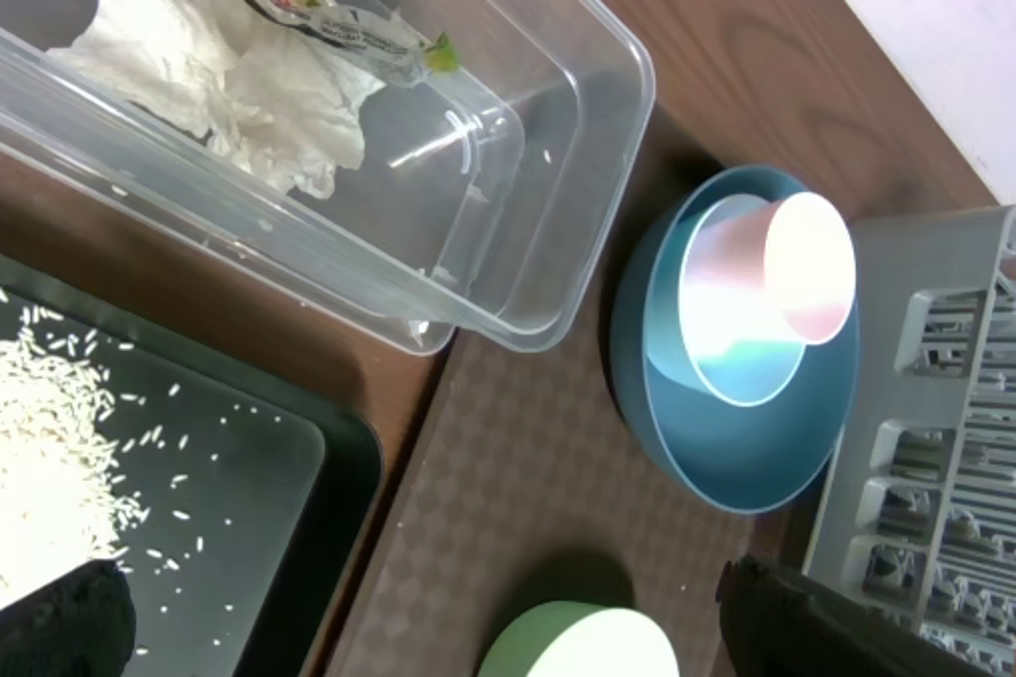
Question: Does the white tissue lie within pixel columns width / 2 to width?
1. yes
2. no
Answer: 2

Question: If the photo were rotated a quarter turn clockwise, would the white tissue end up nearer the top or bottom?
1. bottom
2. top
Answer: 2

Question: If air were blown at the small pale-blue bowl seen at x=744, y=453 from the photo's middle outward, which way would the small pale-blue bowl seen at x=744, y=453 be pushed, right or left?
1. right
2. left
Answer: 1

